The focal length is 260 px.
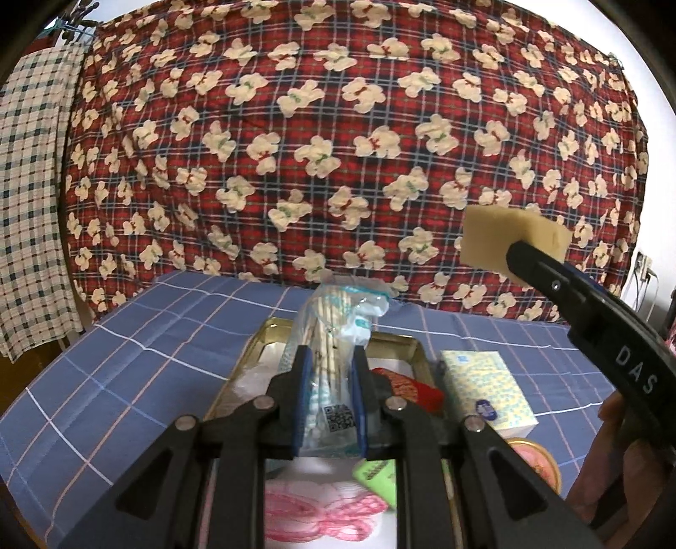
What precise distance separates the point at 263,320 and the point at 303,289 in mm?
124

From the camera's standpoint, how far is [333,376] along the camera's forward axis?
0.108 m

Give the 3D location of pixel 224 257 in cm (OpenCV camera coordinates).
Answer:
(-22.6, -6.7, 51.5)

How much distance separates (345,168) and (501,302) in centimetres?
44.2

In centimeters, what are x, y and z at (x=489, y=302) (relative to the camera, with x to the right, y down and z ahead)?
(35.6, 3.1, 49.8)

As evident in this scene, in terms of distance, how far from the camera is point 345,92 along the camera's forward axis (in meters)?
0.339

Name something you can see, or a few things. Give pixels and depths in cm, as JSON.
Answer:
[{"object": "swab pack", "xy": [333, 338], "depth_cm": 12.7}, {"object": "bear-print sheet", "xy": [338, 148], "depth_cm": 37.9}]

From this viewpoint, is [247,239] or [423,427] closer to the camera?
[423,427]

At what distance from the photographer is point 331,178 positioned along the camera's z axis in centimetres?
40.2

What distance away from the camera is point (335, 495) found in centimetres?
13.0

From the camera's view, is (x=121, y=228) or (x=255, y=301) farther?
(x=121, y=228)

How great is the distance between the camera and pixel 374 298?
0.145 metres

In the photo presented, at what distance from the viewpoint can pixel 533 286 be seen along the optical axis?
99 mm

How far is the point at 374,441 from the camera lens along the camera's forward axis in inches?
2.50

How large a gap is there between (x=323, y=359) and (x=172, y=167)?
50.9 cm

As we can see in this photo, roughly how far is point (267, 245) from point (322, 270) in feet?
0.379

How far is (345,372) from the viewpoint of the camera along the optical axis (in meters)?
0.110

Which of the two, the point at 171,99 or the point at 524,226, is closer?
the point at 524,226
